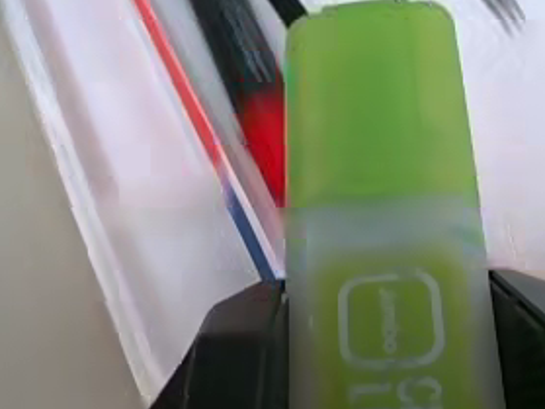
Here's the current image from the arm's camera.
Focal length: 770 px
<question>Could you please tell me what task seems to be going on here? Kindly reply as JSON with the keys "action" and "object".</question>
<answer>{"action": "gripping", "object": "green item with white markings"}</answer>
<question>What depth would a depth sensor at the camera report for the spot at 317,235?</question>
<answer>about 0.092 metres</answer>
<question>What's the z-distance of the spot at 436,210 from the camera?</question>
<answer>about 0.090 metres</answer>
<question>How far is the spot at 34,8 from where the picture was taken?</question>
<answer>about 0.261 metres</answer>
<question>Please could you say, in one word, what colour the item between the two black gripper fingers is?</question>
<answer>Green</answer>
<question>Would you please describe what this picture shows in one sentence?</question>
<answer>A bright green item with white markings is held up close between black gripper fingers, with a pale surface and some red, blue and black items behind it.</answer>
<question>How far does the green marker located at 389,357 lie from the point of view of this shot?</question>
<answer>about 0.080 metres</answer>
